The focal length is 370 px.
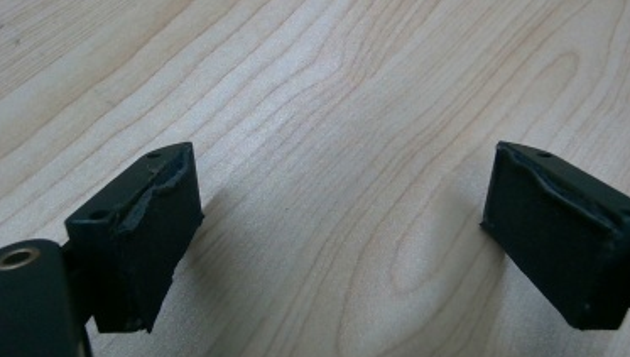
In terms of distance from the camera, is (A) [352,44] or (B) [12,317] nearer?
(B) [12,317]

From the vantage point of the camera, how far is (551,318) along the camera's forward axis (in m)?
0.092

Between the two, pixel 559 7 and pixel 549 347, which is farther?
pixel 559 7

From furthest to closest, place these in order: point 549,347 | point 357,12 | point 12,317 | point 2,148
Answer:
1. point 357,12
2. point 2,148
3. point 549,347
4. point 12,317

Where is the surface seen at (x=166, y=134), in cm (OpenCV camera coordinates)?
(-4.6, -1.4, 11.3)

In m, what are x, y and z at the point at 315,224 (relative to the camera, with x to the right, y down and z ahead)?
(0.000, 0.012, 0.101)

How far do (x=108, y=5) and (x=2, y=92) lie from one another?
4.7 centimetres

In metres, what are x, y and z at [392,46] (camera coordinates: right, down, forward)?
(0.027, -0.046, 0.126)

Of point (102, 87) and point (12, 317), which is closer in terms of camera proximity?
point (12, 317)

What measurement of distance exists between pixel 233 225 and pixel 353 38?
77mm

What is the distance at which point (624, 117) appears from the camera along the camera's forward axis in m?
0.114

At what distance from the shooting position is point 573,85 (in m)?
0.119

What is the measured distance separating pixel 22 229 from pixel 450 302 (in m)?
0.117

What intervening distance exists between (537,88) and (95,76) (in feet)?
0.480

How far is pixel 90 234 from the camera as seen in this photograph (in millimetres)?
61

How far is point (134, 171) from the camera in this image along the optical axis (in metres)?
0.076

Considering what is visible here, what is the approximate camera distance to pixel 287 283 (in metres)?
0.095

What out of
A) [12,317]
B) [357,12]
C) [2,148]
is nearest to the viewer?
[12,317]

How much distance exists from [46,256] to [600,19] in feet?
0.589

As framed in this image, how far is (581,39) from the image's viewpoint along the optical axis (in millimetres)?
127

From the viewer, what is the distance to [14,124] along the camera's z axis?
0.374 feet

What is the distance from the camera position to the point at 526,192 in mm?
78

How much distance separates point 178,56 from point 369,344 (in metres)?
0.107
